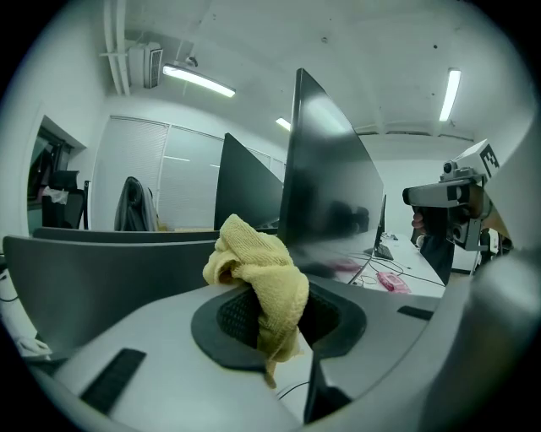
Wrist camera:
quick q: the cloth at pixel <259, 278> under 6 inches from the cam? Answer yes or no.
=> Yes
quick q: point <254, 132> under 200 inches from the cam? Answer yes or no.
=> Yes
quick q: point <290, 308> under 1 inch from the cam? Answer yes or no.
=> No
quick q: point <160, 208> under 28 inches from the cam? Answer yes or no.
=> No
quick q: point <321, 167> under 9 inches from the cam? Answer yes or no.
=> Yes
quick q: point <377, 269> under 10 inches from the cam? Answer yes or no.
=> No
